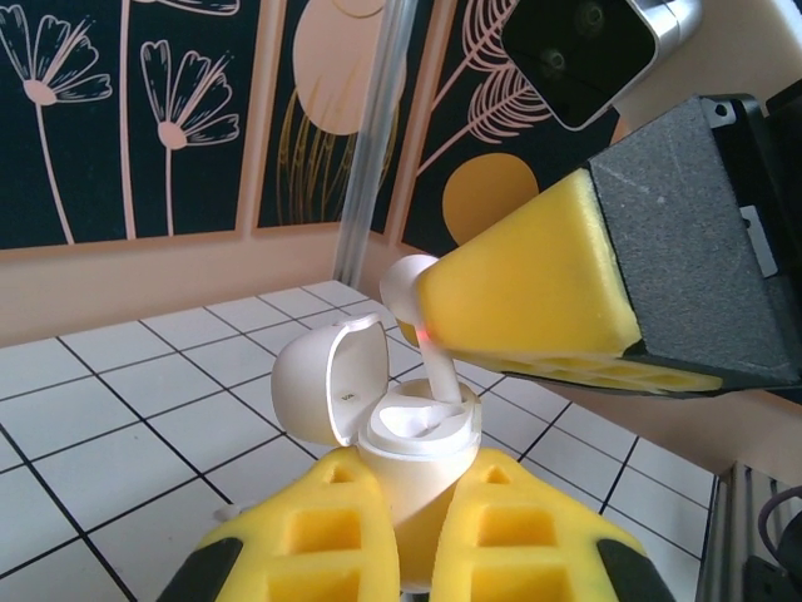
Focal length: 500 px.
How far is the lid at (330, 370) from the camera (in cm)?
8.5
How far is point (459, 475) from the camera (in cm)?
8.0
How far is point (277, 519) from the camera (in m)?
0.065
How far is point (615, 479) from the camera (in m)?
0.589
